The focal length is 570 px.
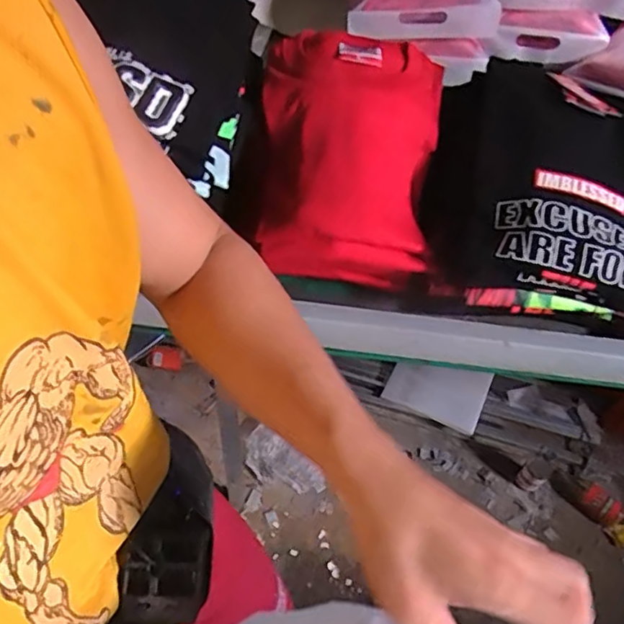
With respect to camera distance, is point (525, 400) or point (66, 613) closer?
point (66, 613)

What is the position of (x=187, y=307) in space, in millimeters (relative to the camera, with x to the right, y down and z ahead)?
(-89, -3, 411)

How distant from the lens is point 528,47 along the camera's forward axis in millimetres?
975

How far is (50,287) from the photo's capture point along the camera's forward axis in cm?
26.5

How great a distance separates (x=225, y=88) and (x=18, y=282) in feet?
1.432

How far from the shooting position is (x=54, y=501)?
0.348 meters

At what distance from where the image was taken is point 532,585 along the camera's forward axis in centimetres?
30.0

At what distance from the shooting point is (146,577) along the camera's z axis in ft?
1.359

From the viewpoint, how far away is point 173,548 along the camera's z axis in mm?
422

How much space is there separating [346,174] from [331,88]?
0.110 metres

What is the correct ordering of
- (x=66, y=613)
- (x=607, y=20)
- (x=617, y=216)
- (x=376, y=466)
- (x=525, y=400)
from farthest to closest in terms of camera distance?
(x=525, y=400) > (x=607, y=20) > (x=617, y=216) > (x=66, y=613) > (x=376, y=466)

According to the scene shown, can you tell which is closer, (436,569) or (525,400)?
(436,569)

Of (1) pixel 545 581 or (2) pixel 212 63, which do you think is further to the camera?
(2) pixel 212 63

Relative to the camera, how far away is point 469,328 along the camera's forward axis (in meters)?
0.686

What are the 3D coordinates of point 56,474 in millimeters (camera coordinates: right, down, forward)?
(-152, 97, 341)

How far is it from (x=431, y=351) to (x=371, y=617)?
14.23 inches

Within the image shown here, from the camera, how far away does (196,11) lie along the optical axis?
61.1cm

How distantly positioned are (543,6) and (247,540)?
940mm

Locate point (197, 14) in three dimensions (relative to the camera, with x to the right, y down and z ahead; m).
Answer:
(-0.122, -0.317, 0.610)

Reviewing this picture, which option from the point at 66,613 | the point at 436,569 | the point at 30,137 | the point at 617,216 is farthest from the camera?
the point at 617,216

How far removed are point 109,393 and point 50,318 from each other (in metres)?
0.078

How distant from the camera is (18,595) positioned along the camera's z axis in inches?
13.06

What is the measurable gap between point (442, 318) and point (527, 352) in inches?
4.38
